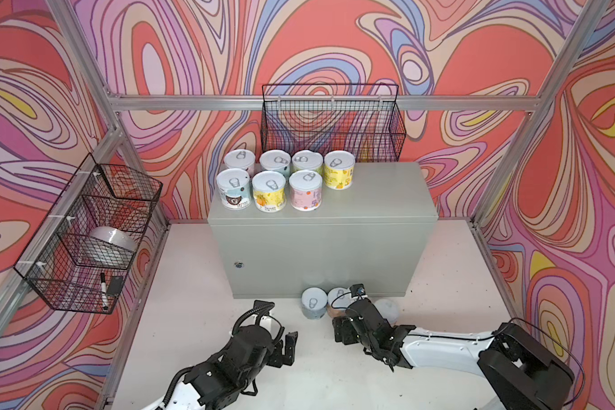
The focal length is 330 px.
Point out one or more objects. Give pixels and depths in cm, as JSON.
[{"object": "silver tape roll", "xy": [109, 240], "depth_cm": 74.7}]
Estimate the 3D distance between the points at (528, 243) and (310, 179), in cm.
71.7
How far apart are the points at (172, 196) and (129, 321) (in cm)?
45.2
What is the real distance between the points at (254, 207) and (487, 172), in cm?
85.5
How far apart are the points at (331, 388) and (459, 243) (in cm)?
69.7
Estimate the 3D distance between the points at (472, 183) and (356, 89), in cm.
55.6
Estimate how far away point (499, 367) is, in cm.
46.4
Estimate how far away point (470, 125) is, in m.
1.007
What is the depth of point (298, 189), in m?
0.732
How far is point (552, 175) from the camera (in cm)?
88.5
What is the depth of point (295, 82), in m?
0.910
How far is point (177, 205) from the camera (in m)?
1.221
